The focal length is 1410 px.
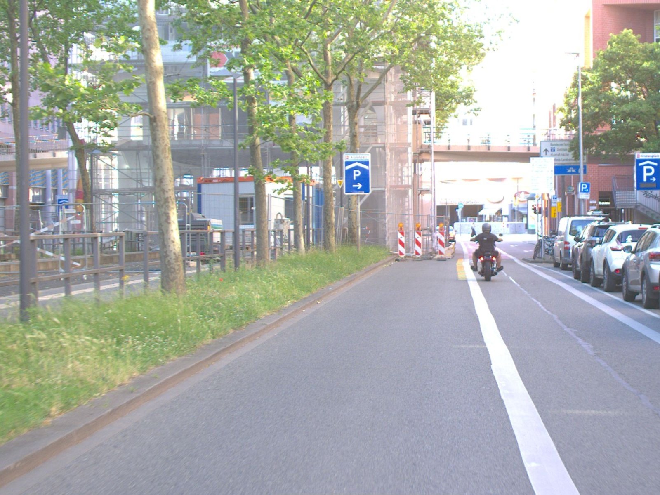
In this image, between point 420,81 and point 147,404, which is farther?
point 420,81

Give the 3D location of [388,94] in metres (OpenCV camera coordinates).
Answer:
(3.00, -7.78, 72.08)

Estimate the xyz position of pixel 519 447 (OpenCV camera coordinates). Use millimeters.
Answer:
(1294, 1355, 9623)

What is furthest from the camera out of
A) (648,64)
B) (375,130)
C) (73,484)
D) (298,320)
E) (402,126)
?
(402,126)

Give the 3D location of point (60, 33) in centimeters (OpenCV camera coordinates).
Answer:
(-1156, -915, 6089)

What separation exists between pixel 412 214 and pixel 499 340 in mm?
47945

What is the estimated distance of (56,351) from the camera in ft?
39.9

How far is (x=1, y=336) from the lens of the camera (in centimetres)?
1339

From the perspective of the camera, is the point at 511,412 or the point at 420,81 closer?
the point at 511,412

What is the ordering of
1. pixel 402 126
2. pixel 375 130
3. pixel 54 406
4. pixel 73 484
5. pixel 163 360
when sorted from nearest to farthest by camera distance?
pixel 73 484
pixel 54 406
pixel 163 360
pixel 375 130
pixel 402 126

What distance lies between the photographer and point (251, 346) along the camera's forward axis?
17.0m

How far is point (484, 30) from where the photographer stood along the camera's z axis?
58.8 metres

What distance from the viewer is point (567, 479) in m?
8.45

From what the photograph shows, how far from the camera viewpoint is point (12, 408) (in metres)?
10.2

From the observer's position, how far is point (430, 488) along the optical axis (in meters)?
8.12

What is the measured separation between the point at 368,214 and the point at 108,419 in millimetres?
52008

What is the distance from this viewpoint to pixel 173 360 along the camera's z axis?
13.9m

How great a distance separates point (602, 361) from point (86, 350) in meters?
6.20

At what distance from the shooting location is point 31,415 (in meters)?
9.76

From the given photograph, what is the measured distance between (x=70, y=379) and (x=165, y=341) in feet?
10.5

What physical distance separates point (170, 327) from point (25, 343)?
98.7 inches

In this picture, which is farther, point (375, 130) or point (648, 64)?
point (375, 130)

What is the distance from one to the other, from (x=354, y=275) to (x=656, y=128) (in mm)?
30355
